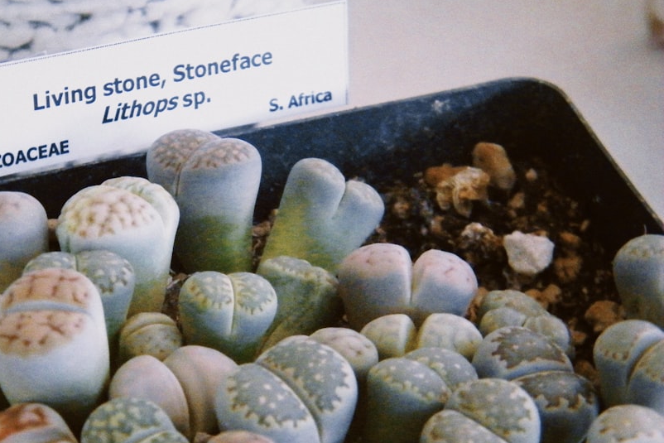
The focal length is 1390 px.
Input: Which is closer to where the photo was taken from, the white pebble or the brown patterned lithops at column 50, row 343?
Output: The brown patterned lithops
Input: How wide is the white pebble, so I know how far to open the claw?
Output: 0.9 cm
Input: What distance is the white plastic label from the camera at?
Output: 27.6 cm
